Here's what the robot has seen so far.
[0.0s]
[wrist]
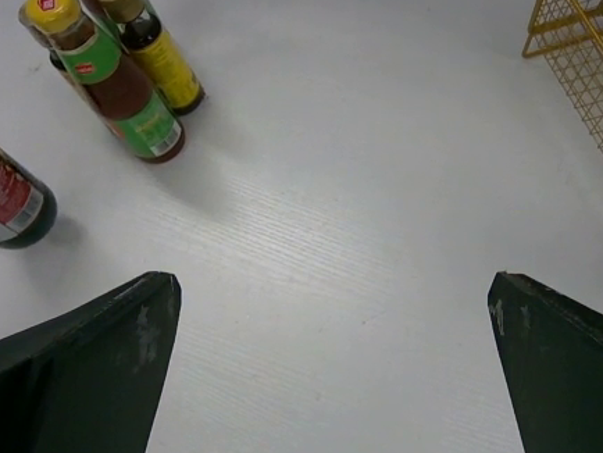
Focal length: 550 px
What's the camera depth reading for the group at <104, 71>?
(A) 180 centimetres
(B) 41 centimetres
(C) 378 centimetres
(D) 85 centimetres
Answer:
B
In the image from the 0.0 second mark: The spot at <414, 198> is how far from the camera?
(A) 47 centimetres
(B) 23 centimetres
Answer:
A
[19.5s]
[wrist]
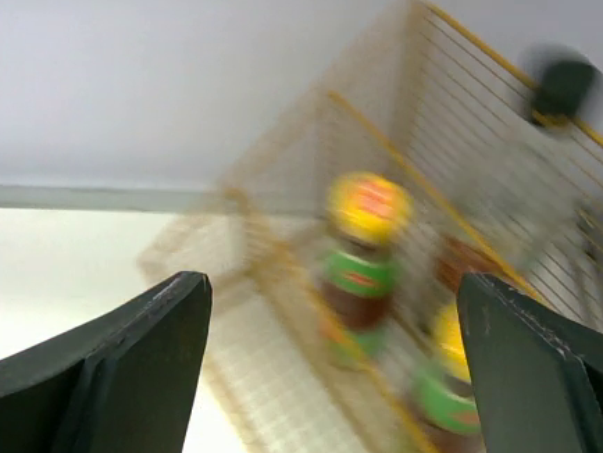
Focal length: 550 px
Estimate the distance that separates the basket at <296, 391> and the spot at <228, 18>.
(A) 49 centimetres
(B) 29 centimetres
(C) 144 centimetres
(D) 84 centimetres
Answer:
B
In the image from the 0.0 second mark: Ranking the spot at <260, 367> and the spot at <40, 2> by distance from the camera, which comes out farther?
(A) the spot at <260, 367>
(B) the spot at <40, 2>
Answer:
A
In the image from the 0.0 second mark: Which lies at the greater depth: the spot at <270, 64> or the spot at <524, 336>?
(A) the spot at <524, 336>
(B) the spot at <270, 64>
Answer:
B
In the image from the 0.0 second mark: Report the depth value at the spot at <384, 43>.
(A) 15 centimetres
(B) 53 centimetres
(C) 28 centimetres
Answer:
B
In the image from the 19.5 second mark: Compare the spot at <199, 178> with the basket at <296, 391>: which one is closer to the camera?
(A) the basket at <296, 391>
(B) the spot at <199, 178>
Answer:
A
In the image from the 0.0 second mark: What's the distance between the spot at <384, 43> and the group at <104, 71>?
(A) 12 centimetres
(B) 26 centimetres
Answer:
B
